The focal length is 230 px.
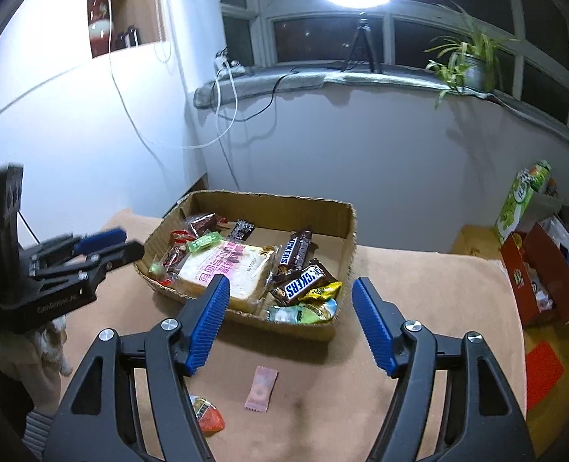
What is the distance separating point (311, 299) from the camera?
23.9cm

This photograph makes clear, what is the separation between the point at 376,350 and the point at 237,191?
0.821m

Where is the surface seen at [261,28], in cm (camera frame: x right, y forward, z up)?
(-14.1, 92.3, 114.5)

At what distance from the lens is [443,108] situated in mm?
426

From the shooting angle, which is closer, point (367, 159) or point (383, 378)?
point (383, 378)

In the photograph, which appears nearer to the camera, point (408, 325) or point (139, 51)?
point (408, 325)

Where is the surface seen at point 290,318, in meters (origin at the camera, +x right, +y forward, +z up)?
(0.005, 0.219, -0.088)

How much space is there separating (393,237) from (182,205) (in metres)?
0.699

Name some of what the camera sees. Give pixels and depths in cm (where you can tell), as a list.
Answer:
- cardboard box (347, 246)
- soft bread pack (228, 272)
- flat pink sachet (262, 389): 18.8 cm

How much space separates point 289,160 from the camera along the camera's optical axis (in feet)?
2.271

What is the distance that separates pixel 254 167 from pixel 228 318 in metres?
0.610

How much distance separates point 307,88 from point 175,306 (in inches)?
22.78

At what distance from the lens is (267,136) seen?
25.92 inches

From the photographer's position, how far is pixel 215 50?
664mm

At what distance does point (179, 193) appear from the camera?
713 mm

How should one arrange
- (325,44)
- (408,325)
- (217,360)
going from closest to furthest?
(408,325)
(217,360)
(325,44)

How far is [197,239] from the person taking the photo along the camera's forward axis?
0.295 metres

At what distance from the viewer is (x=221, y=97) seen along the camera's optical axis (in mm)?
594
